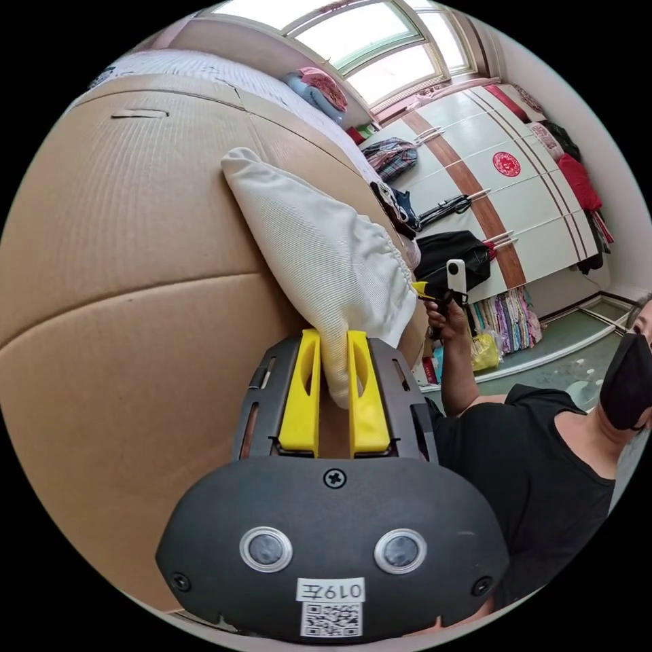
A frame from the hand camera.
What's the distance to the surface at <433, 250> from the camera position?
2.2 metres.
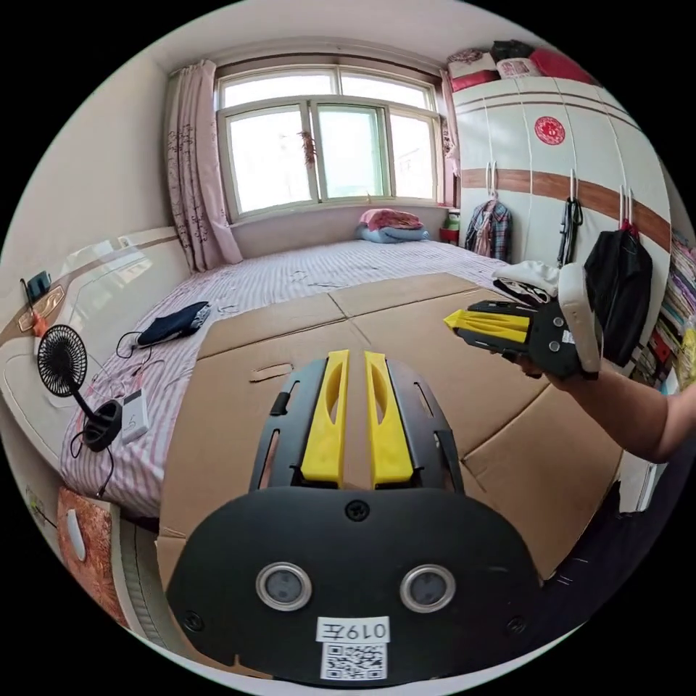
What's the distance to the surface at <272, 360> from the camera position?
0.6 metres.
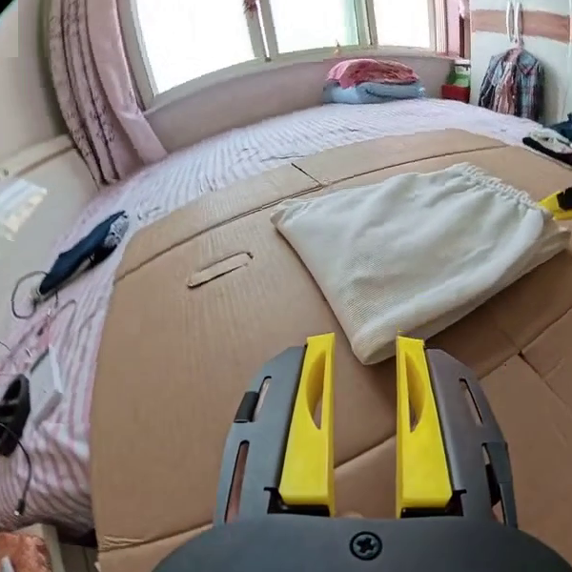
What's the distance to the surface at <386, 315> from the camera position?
0.3 metres.
